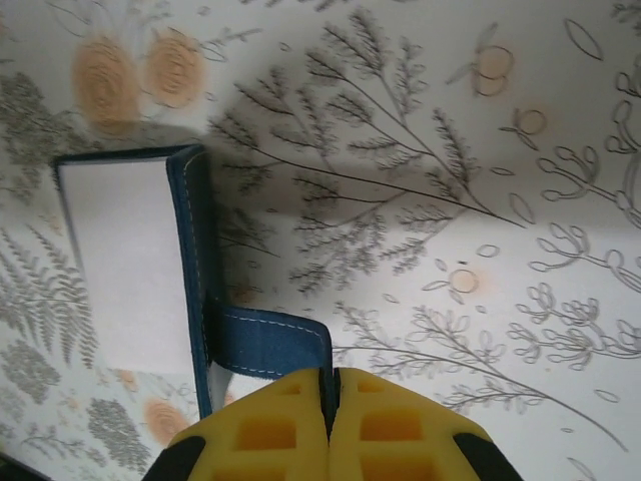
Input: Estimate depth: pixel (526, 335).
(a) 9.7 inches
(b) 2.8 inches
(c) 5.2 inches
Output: (c)
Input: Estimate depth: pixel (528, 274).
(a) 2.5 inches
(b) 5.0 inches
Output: (b)
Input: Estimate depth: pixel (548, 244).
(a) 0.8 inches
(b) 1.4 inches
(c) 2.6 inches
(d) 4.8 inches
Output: (d)
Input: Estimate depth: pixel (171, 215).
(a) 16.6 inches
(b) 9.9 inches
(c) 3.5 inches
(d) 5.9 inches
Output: (d)
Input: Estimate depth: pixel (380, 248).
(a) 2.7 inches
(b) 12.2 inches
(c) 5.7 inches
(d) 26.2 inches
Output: (c)
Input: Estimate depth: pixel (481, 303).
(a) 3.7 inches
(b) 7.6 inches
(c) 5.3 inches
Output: (c)
